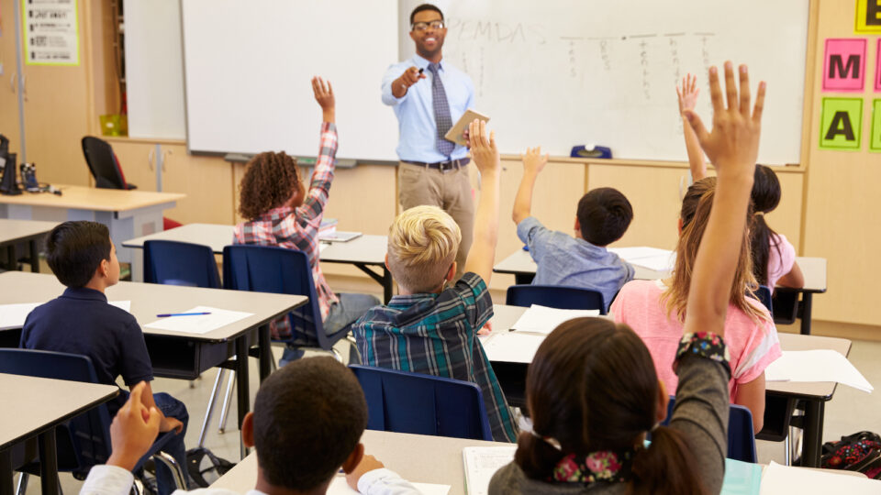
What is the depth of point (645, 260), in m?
3.922
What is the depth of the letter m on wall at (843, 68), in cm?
483.6
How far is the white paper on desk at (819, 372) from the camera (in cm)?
235.7
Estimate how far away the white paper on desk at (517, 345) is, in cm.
247.1
